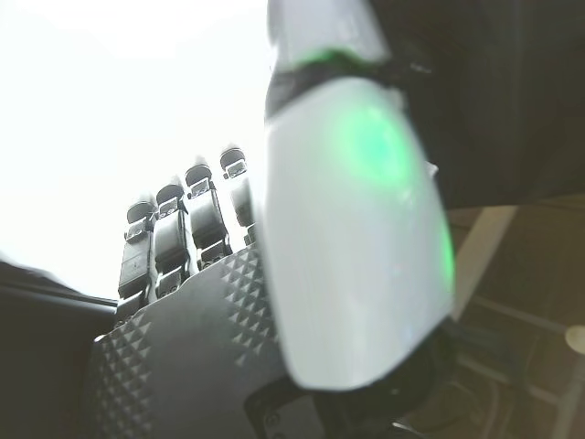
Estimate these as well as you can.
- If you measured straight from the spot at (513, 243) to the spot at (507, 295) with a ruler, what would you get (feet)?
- Approx. 1.3 feet
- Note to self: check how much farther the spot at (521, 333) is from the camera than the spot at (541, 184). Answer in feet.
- Approx. 3.4 feet
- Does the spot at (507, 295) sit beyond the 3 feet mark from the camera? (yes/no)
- Yes
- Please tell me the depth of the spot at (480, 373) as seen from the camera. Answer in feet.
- Approx. 6.3 feet
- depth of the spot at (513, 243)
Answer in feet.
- Approx. 7.0 feet
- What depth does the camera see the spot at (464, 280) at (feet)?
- Approx. 6.7 feet
